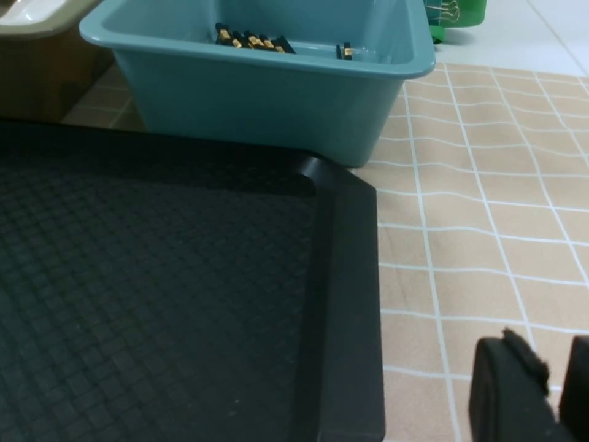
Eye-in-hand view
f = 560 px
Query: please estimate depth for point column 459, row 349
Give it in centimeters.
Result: about 28.0 cm
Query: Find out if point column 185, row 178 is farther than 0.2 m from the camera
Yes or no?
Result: yes
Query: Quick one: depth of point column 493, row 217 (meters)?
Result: about 0.372 m
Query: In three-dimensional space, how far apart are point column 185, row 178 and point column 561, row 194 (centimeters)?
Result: about 27.0 cm
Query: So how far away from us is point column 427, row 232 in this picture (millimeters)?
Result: about 355 mm
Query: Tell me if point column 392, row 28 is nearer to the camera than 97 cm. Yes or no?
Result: yes
